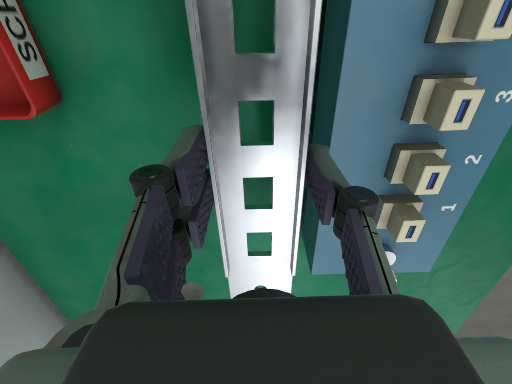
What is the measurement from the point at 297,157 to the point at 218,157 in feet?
0.145

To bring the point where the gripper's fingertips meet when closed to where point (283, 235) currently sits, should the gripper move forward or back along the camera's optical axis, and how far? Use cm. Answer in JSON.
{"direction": "forward", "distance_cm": 4.3}

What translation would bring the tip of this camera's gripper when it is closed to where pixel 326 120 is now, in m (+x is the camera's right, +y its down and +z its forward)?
(0.050, -0.043, 0.051)

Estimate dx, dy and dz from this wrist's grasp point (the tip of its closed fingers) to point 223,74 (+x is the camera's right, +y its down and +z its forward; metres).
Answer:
(-0.016, -0.046, -0.015)

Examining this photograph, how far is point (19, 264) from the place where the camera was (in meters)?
0.340

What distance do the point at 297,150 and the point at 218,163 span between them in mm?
45

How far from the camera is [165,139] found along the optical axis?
0.232 meters

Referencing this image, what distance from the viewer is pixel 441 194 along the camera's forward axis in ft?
0.660

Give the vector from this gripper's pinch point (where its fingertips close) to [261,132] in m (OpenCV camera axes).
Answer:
(0.004, -0.045, 0.096)

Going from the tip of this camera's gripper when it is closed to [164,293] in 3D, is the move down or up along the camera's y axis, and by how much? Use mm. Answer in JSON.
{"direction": "down", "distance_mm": 41}

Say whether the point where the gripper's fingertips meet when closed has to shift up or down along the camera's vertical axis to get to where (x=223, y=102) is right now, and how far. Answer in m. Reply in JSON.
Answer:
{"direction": "up", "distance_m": 0.036}

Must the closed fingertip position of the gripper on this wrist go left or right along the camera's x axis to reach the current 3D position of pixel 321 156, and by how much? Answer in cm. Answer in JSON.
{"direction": "right", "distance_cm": 3.2}

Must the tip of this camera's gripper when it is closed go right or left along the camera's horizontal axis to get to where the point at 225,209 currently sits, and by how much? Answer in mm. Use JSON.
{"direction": "left", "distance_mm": 20}

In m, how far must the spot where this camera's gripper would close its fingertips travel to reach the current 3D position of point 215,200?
0.031

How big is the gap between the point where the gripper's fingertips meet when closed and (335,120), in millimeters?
73

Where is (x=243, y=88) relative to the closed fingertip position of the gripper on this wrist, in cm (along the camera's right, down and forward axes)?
(-0.7, -4.1, -1.1)

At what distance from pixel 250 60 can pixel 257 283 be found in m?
0.162

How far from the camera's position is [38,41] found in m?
0.188

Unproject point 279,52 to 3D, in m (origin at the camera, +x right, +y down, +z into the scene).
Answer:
(0.010, -0.062, 0.113)

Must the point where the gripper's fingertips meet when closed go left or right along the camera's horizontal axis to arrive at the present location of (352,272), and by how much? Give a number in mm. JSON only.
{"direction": "right", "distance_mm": 29}
